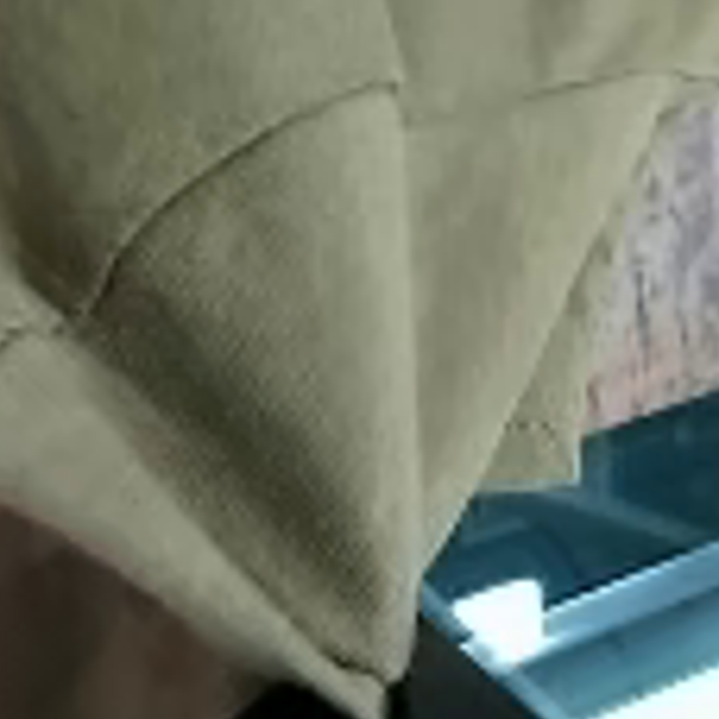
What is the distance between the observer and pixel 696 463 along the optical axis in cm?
34.3

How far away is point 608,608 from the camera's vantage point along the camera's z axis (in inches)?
13.65

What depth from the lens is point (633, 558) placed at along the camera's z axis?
0.346m

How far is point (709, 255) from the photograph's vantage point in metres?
0.321

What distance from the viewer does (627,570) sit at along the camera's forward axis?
13.63 inches

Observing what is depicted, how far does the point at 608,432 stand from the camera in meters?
0.329

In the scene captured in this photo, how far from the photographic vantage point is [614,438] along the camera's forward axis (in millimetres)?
331

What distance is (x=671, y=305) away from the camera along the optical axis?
0.322 m

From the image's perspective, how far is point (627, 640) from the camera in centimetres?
35.2
